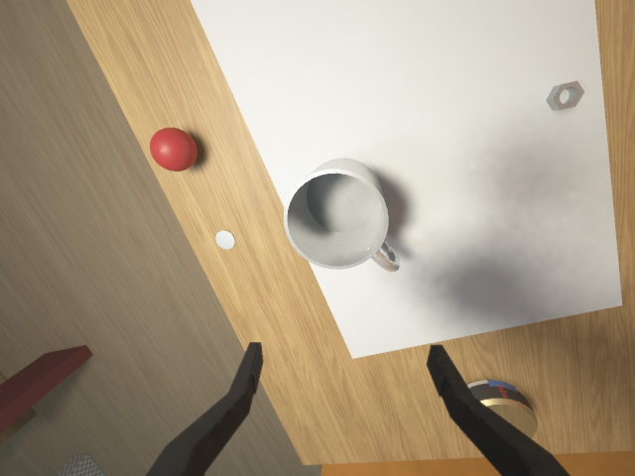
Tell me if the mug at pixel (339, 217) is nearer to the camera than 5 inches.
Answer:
no
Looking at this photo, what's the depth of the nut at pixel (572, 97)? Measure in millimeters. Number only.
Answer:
229
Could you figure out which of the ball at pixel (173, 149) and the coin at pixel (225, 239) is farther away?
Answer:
coin
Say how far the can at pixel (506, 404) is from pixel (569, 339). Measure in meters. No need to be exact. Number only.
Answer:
0.10
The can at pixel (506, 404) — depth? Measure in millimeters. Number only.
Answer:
316
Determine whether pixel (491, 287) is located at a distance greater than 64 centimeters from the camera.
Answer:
no
